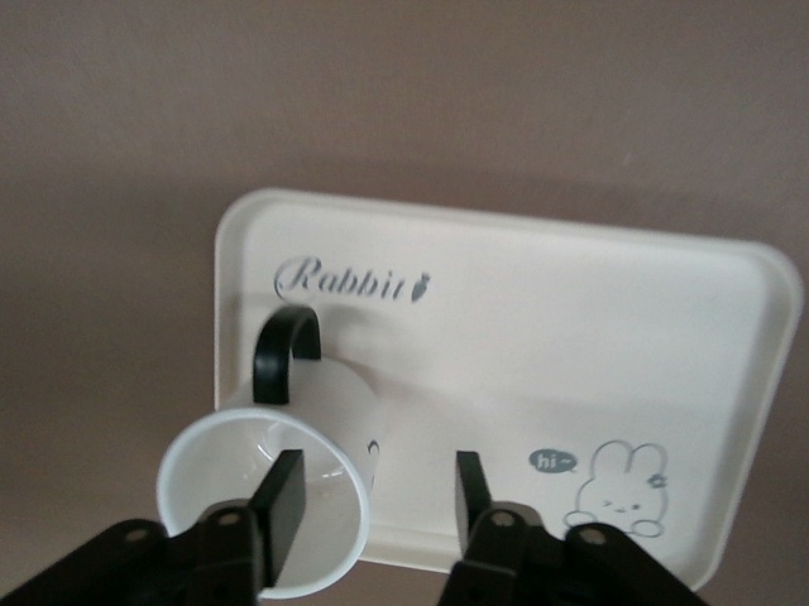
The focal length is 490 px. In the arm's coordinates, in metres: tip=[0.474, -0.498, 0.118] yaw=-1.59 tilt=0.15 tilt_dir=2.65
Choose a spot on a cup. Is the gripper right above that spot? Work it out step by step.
Cup: pixel (331, 392)
Where the gripper would land: (404, 369)
Gap right in the picture ≈ -0.033 m
Gap up in the picture ≈ 0.003 m
Picture right, in the arm's axes = (cos(yaw), sin(yaw)) = (cos(-1.59), sin(-1.59)) = (-0.019, -1.000)
Picture up, in the arm's axes = (-sin(yaw), cos(yaw)) = (1.000, -0.019)
Move = gap right * picture right + gap up * picture up = -0.033 * (-0.019, -1.000) + 0.003 * (1.000, -0.019) = (0.004, 0.033) m
Goal = tip + move = (0.474, -0.498) + (0.004, 0.033) = (0.478, -0.465) m
Length of the move = sqrt(0.004^2 + 0.033^2) = 0.033 m
Lined up (within 0.02 m)? 0.033 >= 0.02, so no
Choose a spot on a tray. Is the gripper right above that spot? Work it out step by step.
Tray: pixel (608, 328)
Where the gripper would land: (404, 369)
Gap right in the picture ≈ 0.114 m
Gap up in the picture ≈ 0.024 m
Picture right, in the arm's axes = (cos(yaw), sin(yaw)) = (cos(-1.59), sin(-1.59)) = (-0.019, -1.000)
Picture up, in the arm's axes = (-sin(yaw), cos(yaw)) = (1.000, -0.019)
Move = gap right * picture right + gap up * picture up = 0.114 * (-0.019, -1.000) + 0.024 * (1.000, -0.019) = (0.022, -0.114) m
Goal = tip + move = (0.474, -0.498) + (0.022, -0.114) = (0.496, -0.612) m
Length of the move = sqrt(0.022^2 + (-0.114)^2) = 0.116 m
Lined up (within 0.02 m)? 0.116 >= 0.02, so no
